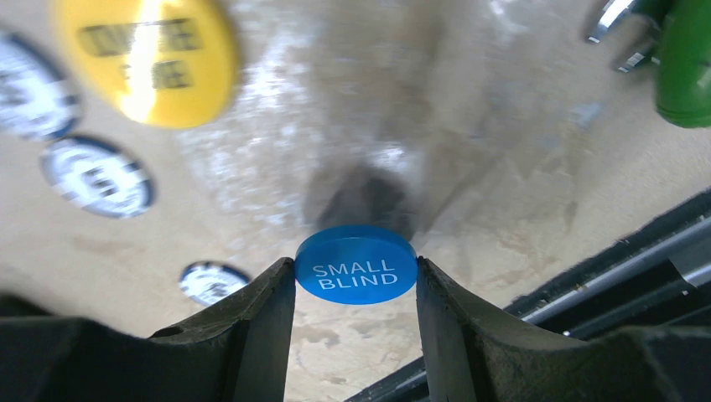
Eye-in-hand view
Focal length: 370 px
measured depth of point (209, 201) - 15.2 centimeters.
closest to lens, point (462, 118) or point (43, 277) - Point (462, 118).
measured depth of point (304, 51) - 10.7 centimeters.
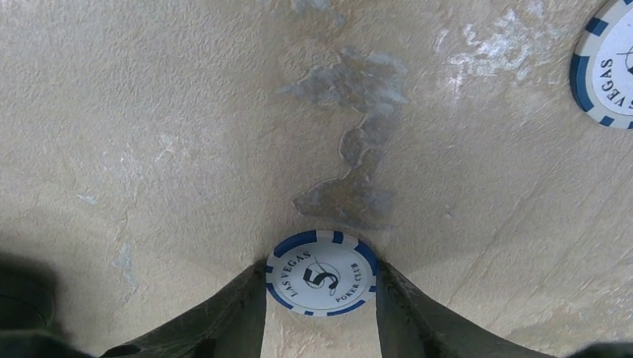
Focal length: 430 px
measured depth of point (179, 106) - 11.5 centimeters.
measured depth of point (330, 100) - 11.4 centimeters.
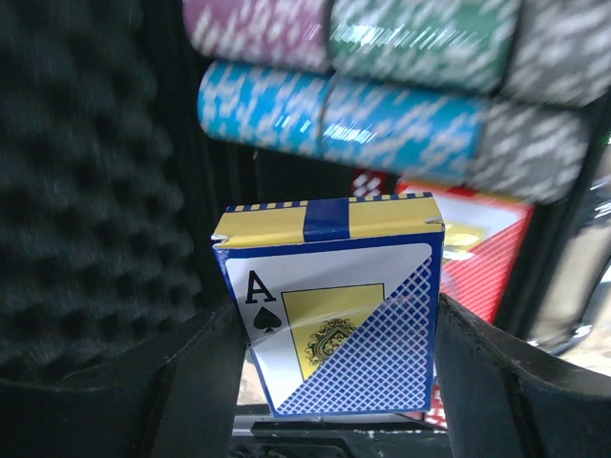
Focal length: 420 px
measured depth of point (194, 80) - 21.6 centimeters.
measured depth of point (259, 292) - 12.8 centimeters.
